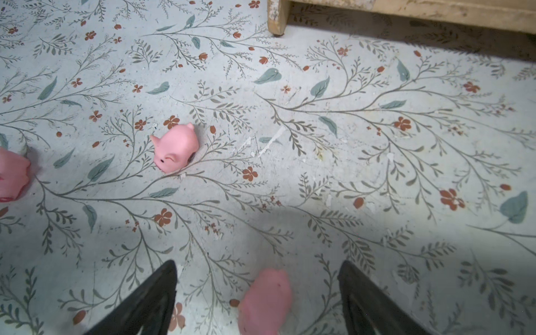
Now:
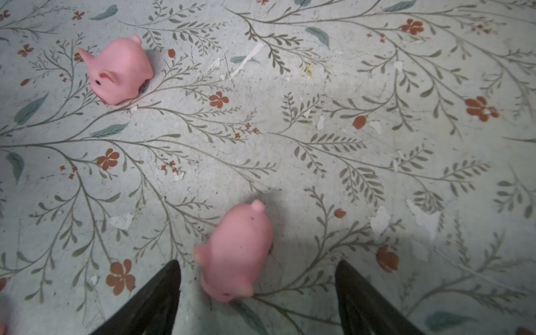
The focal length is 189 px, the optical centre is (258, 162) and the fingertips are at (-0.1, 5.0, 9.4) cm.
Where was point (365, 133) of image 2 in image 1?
[362, 212]
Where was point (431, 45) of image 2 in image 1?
[416, 141]
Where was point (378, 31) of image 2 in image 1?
[375, 125]
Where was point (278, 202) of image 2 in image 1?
[295, 264]
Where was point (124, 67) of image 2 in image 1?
[182, 149]
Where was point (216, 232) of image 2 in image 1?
[251, 292]
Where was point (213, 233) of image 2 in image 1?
[249, 292]
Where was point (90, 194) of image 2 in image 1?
[149, 246]
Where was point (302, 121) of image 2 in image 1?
[314, 198]
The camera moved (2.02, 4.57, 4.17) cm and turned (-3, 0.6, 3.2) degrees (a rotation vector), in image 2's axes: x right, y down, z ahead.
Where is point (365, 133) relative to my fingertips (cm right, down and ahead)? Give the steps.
Same point in image 1: (362, 212)
Lens distortion: small, but non-square pixels can throw off triangulation
Estimated depth ~ 12.7 cm
Right of the camera = (x - centre x) * depth / focal length = (365 - 258) * 12.7 / 189 = 7.2 cm
Down from the camera = (y - centre y) * depth / focal length = (133 - 162) * 12.7 / 189 = -1.9 cm
Offset = (right, down, depth) - fingertips = (7.2, -1.9, 12.7) - (-0.1, 5.0, 9.4) = (7.3, -6.9, 3.3) cm
Between the fingers? no
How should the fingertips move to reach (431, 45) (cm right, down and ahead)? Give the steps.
Same point in image 1: (416, 141)
Lens distortion: small
With the camera's turn undone = (416, 141) rotated by (3, -0.6, -3.2) degrees = (412, 122)
Disparity in y = 122 - 45 = 77 px
Pixels from centre = 122 - 162 = -40 px
Depth = (focal length * move down - pixels from centre * move ahead) / disparity = (189 * 4.57 - (-40) * 4.17) / 77 = (863.73 - (-166.8)) / 77 = 1030.53 / 77 = 13.4 cm
Right of the camera ~ 12.4 cm
Down from the camera ~ -7.8 cm
Offset = (right, down, depth) - fingertips = (12.4, -7.8, 13.4) - (-0.1, 5.0, 9.4) = (12.5, -12.8, 4.0) cm
Between the fingers? no
